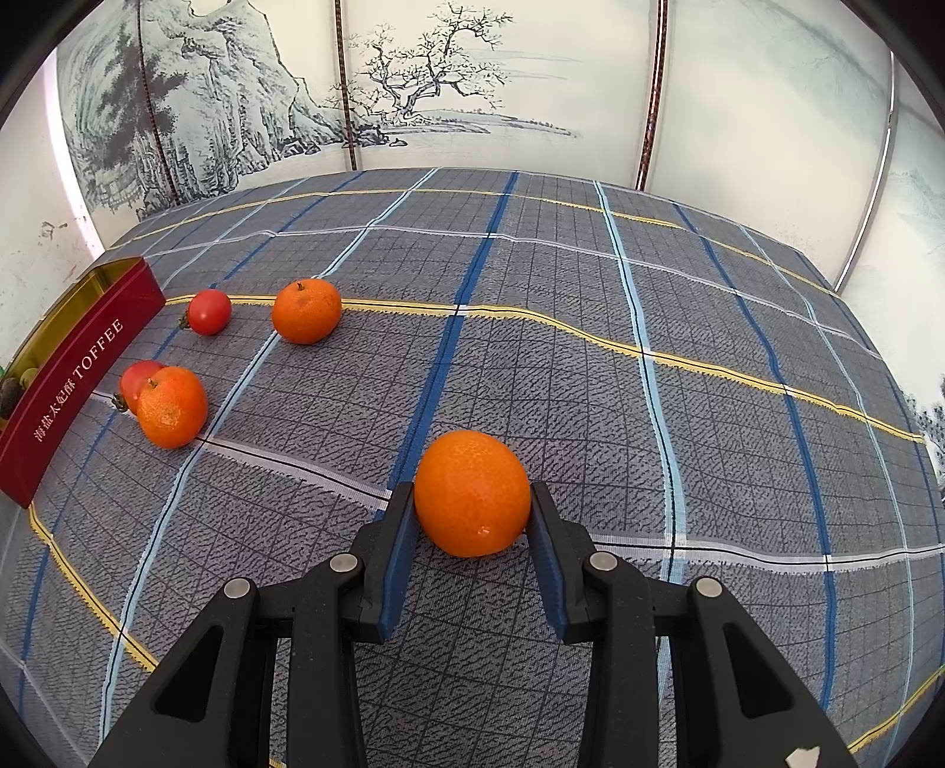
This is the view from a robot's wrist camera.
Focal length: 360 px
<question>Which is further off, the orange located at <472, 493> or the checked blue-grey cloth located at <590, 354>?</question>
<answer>The checked blue-grey cloth</answer>
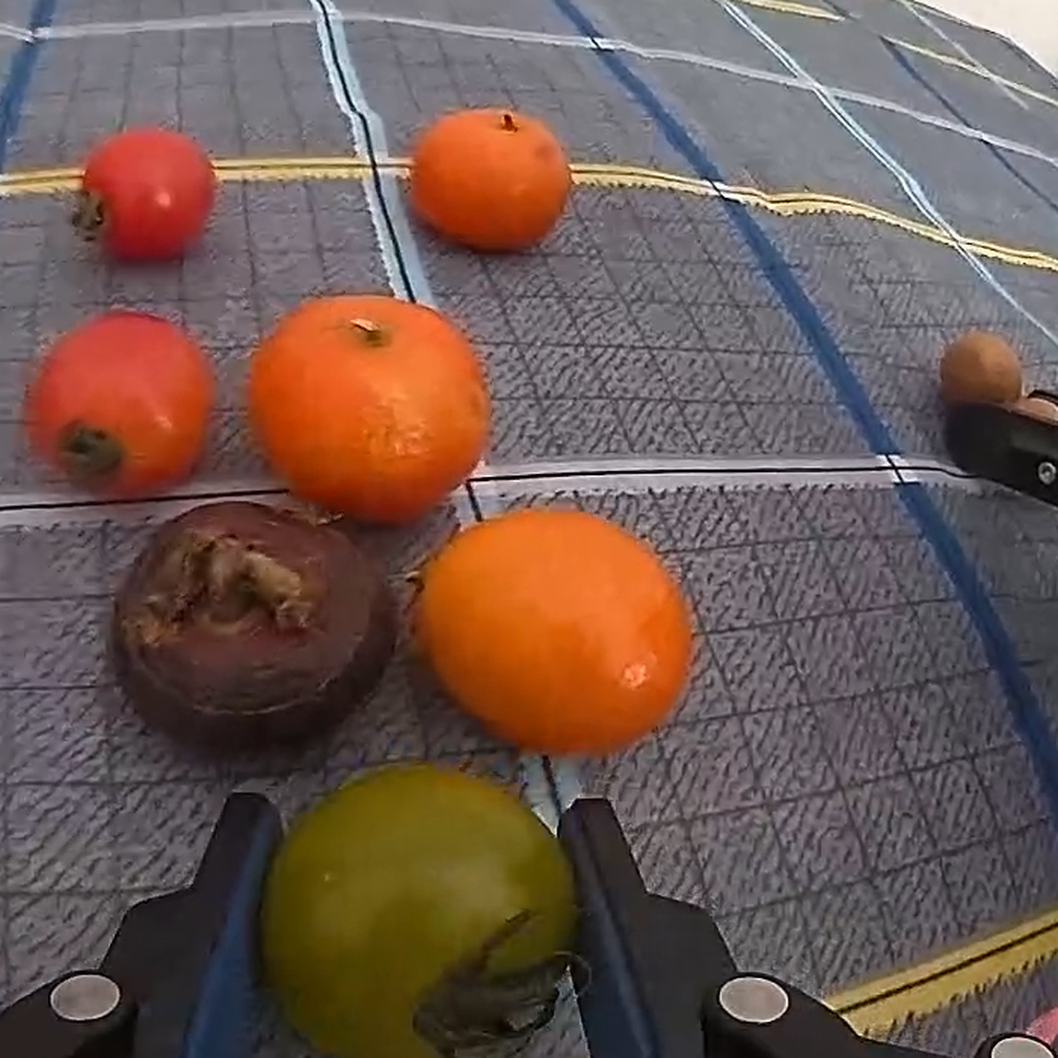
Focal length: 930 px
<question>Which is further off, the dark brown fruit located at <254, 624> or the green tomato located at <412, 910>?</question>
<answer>The dark brown fruit</answer>
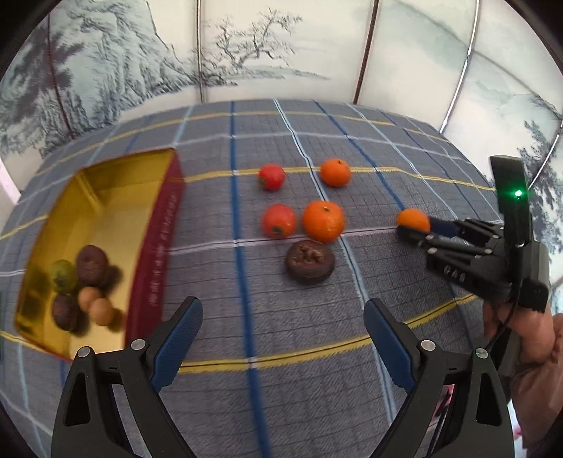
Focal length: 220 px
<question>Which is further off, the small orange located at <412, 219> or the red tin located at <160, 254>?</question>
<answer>The small orange</answer>
